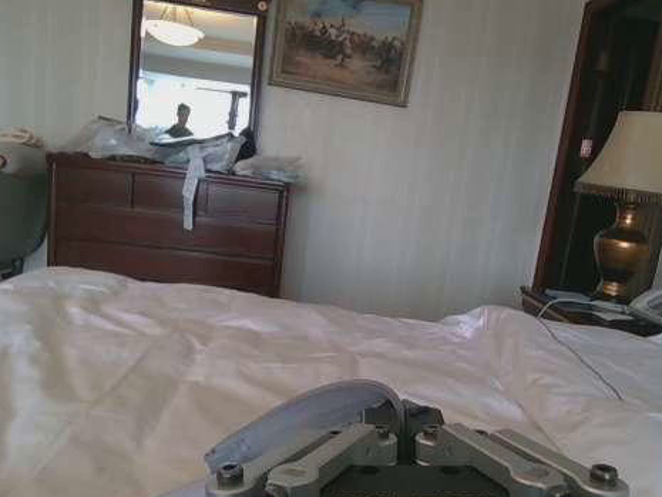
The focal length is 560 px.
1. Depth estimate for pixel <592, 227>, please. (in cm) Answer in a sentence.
In camera coordinates, pixel <592, 227> has a depth of 325.5 cm.
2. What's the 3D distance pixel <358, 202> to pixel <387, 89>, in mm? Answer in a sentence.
The actual distance between pixel <358, 202> and pixel <387, 89> is close to 683 mm.
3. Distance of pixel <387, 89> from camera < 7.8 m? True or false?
true
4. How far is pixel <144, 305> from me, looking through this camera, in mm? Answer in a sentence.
In camera coordinates, pixel <144, 305> has a depth of 1256 mm.
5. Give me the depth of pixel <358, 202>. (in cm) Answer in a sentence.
In camera coordinates, pixel <358, 202> has a depth of 340.4 cm.
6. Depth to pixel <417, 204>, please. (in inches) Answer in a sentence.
The estimated depth of pixel <417, 204> from the camera is 134.6 in.
